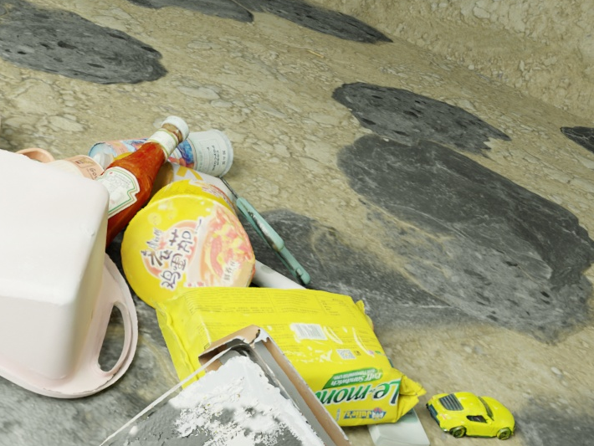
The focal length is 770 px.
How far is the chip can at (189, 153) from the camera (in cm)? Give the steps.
Opposite edges: (87, 152), (233, 152)
True size across the line of sight ≈ 20.1 cm
Size in pixels = 233 − 87 = 146 px
Distance from the camera = focal length × true size ÷ size in pixels = 770 × 20.1 ÷ 146 = 106.0 cm
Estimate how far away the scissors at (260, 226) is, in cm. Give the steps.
Opposite edges: (221, 179), (309, 283)
True size across the line of sight ≈ 15.8 cm
Size in pixels = √((309 − 221)² + (283 − 179)²) = 136 px
Distance from the camera = focal length × true size ÷ size in pixels = 770 × 15.8 ÷ 136 = 89.5 cm
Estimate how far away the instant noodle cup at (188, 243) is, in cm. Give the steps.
Opposite edges: (121, 255), (255, 255)
True size across the line of sight ≈ 14.8 cm
Size in pixels = 255 − 121 = 134 px
Distance from the camera = focal length × true size ÷ size in pixels = 770 × 14.8 ÷ 134 = 85.0 cm
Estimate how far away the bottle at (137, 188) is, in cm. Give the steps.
Opposite edges: (182, 119), (107, 245)
True size across the line of sight ≈ 16.6 cm
Size in pixels = √((182 − 107)² + (245 − 119)²) = 147 px
Distance from the camera = focal length × true size ÷ size in pixels = 770 × 16.6 ÷ 147 = 87.0 cm
